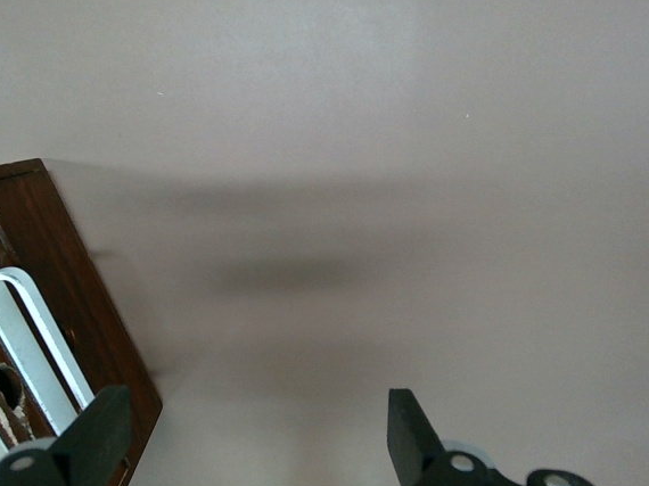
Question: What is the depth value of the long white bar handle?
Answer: 15.3 inches.

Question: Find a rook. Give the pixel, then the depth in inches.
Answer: I can't tell, because I don't see any rook.

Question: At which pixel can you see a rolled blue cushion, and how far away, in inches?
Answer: I don't see a rolled blue cushion.

